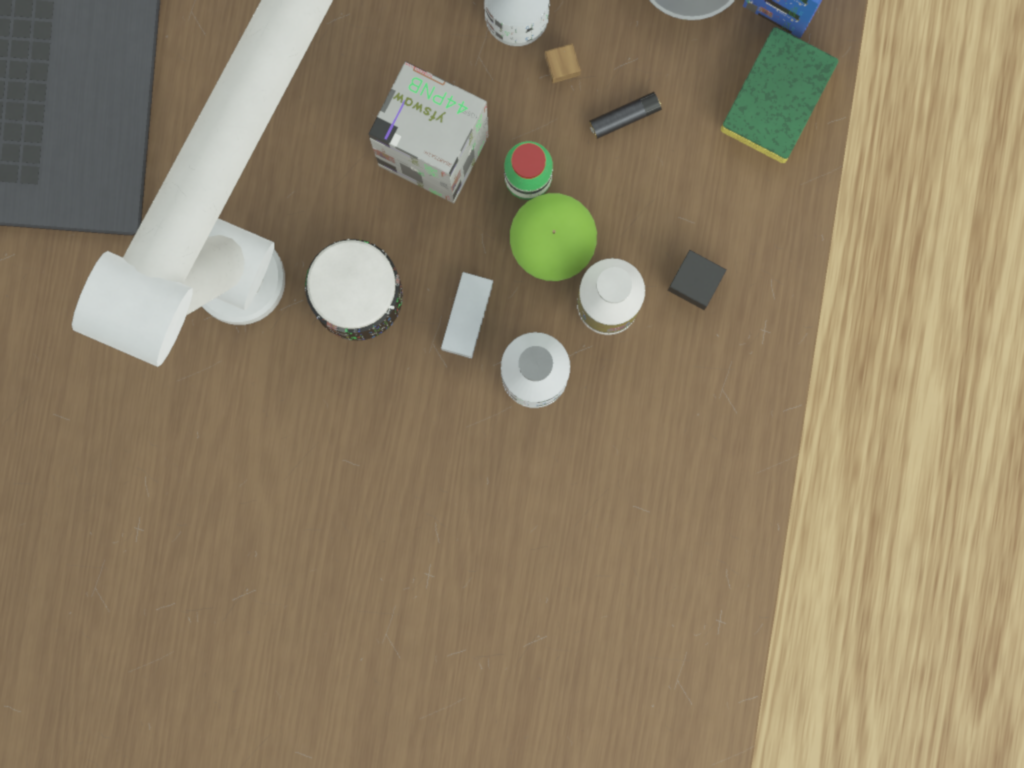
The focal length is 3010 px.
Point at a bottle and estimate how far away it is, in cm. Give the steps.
Position in the image: (610, 296)
Opposite edges: (580, 289), (641, 304)
Span in the image = √((641 - 580)² + (304 - 289)²) = 63 px
Real span ≈ 5.4 cm
Distance = focal length · real span / span in the image = 3010 · 5.4 / 63 = 258.0 cm
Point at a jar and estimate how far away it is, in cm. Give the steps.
Position in the image: (354, 289)
Opposite edges: (331, 244), (376, 335)
Span in the image = √((376 - 331)² + (335 - 244)²) = 102 px
Real span ≈ 9.5 cm
Distance = focal length · real span / span in the image = 3010 · 9.5 / 102 = 280.3 cm
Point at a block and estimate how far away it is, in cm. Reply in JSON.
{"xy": [562, 63], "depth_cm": 272.9}
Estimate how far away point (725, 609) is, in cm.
272.2
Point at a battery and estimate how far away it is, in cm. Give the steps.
Position in the image: (625, 115)
Opposite edges: (591, 130), (658, 100)
Span in the image = √((658 - 591)² + (130 - 100)²) = 73 px
Real span ≈ 6.7 cm
Distance = focal length · real span / span in the image = 3010 · 6.7 / 73 = 276.3 cm
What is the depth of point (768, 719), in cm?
365.6
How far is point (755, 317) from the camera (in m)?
2.740
